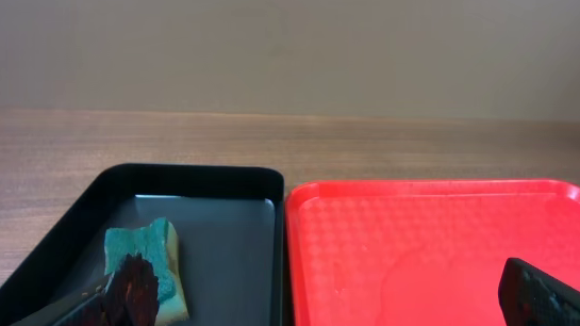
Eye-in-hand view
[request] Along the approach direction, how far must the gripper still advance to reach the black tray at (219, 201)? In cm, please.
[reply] 24.8cm
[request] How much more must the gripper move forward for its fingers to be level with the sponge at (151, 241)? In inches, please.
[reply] 6.0in
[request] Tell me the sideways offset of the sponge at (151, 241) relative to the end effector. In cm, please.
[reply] 14.5cm left
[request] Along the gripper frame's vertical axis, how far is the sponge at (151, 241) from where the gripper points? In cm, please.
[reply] 11.6cm down
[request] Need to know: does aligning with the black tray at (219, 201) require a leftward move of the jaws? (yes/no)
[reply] yes
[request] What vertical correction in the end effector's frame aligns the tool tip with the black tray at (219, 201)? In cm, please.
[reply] 14.2cm down
